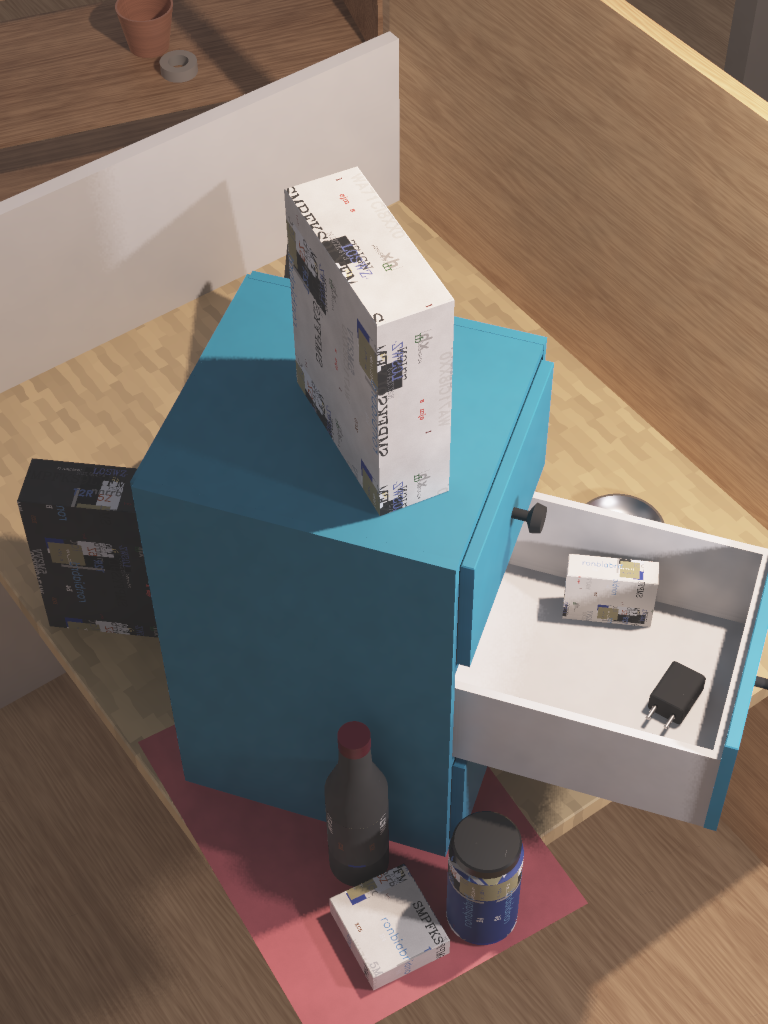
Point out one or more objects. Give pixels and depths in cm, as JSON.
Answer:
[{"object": "box", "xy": [610, 590], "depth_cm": 170.5}, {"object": "charger", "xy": [676, 693], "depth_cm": 166.1}]

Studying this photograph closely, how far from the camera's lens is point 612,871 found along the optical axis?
2423 millimetres

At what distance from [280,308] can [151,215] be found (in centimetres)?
60.2

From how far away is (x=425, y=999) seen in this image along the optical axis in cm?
230.7

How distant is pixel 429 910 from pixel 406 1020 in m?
0.651

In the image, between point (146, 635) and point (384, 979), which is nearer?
point (384, 979)

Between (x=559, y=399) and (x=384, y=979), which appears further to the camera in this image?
(x=559, y=399)

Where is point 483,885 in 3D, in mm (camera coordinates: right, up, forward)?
(91, -340, 1608)

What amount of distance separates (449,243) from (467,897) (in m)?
1.009

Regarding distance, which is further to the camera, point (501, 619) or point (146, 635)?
point (146, 635)

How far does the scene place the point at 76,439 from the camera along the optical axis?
6.999ft

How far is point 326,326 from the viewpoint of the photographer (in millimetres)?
1397

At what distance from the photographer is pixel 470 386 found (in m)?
1.537

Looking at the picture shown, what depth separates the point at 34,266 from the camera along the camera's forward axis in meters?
2.083

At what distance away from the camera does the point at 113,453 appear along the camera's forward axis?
2118mm

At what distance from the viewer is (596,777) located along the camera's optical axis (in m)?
1.600

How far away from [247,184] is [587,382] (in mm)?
492

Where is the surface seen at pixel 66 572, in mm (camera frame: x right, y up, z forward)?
(-337, -64, 1872)
